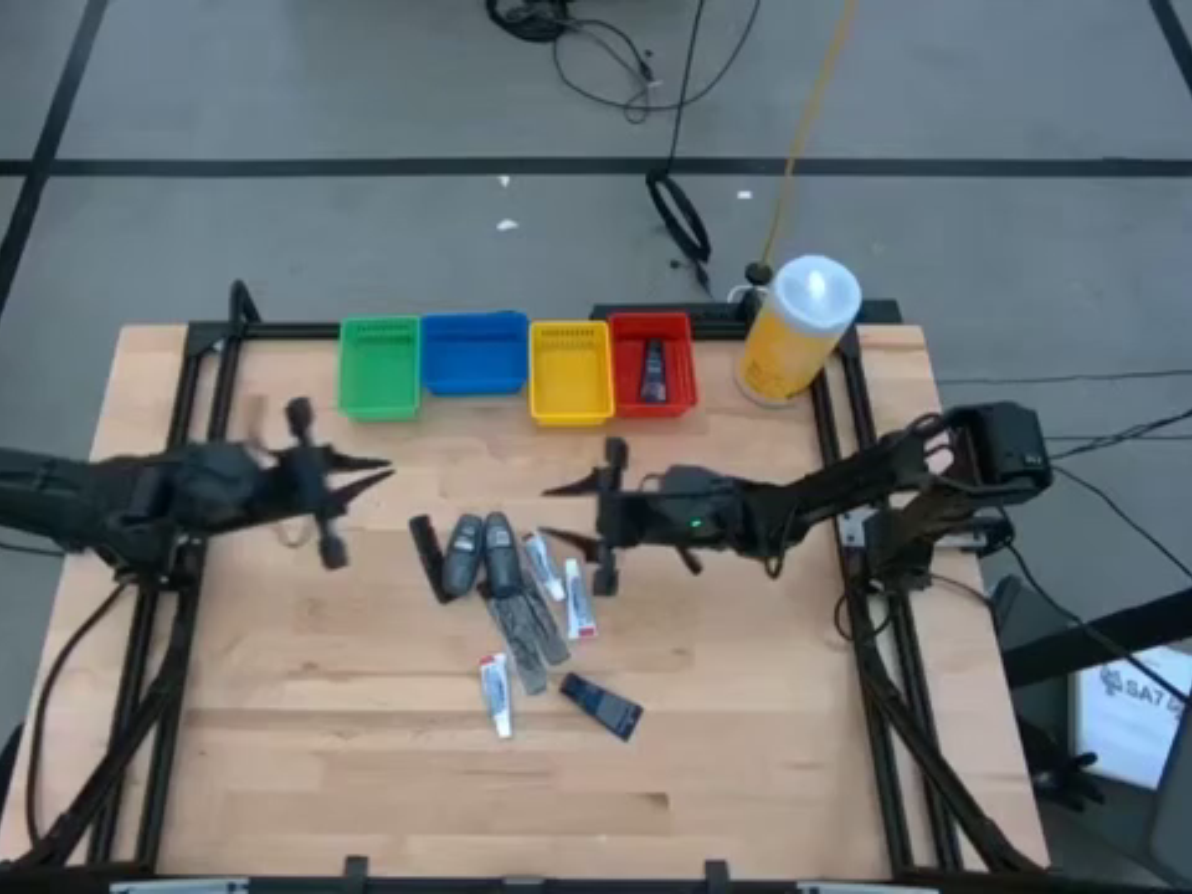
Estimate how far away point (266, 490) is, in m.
0.79
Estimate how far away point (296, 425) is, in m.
0.81
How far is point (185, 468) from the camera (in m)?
0.70
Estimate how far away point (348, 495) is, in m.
0.82
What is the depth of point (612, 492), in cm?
82.6
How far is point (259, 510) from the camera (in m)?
0.79
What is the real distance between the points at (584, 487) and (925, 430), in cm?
34.5
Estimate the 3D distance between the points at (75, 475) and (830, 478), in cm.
72.4
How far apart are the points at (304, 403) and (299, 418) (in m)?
0.02
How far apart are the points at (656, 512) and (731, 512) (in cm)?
8.1
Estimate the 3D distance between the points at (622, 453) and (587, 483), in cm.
5.1
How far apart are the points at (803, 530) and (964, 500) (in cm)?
16.6
